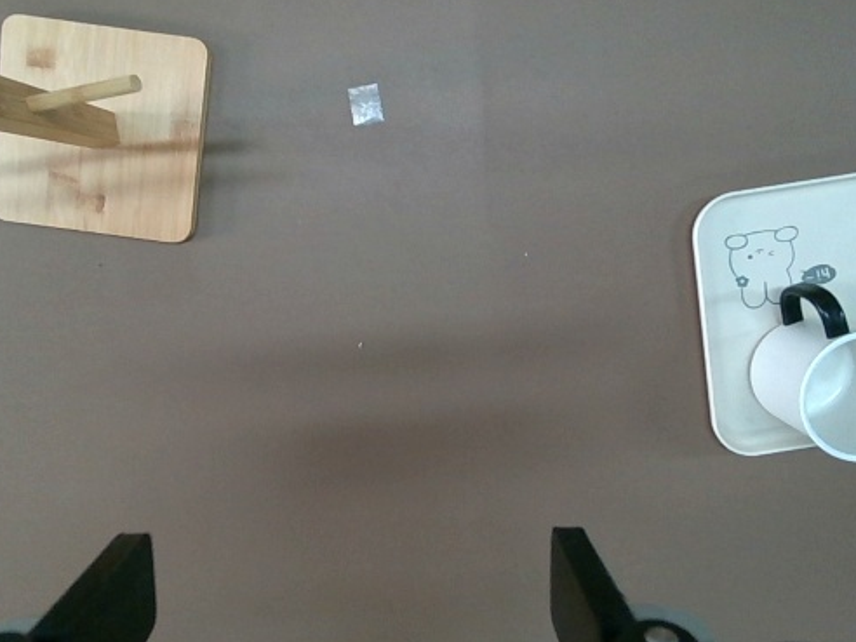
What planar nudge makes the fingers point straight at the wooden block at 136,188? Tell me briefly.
It needs 19.8cm to the left and 11.0cm up.
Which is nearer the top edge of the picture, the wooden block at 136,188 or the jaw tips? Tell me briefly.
The wooden block at 136,188 is closer to the top edge than the jaw tips.
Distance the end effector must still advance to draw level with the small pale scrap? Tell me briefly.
I'd say 38.2cm.
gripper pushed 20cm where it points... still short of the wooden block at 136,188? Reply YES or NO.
YES
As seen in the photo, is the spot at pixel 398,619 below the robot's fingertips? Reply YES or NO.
YES.
